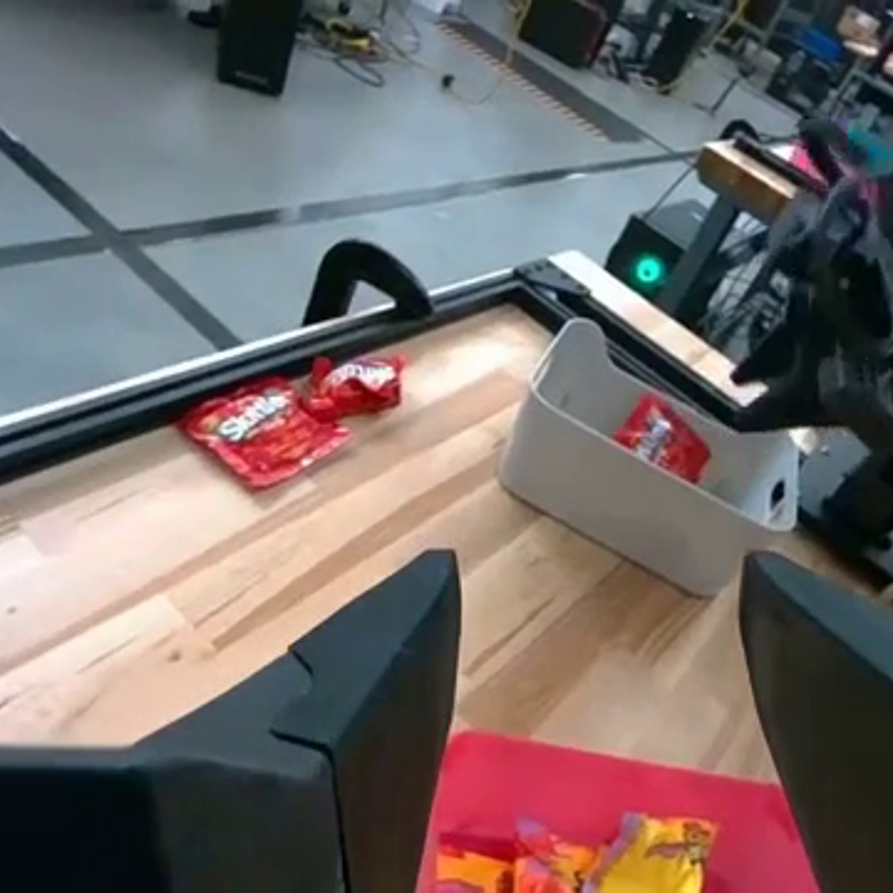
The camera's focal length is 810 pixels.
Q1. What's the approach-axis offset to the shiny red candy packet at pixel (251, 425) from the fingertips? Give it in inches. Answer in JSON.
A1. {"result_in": 14.4}

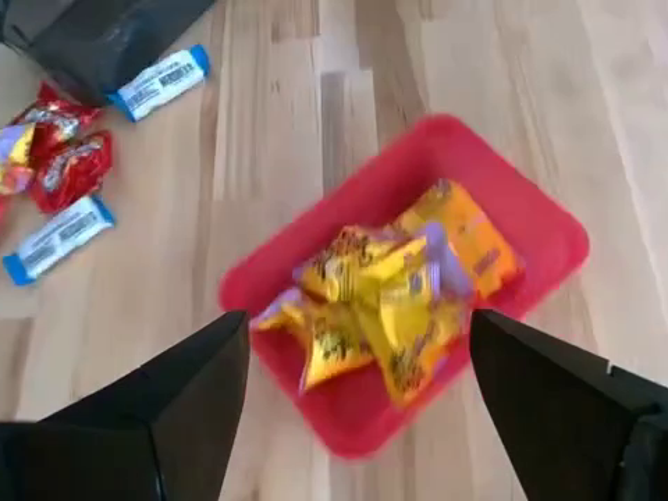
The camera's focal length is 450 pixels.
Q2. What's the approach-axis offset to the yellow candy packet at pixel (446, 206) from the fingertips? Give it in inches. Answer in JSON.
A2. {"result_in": 8.2}

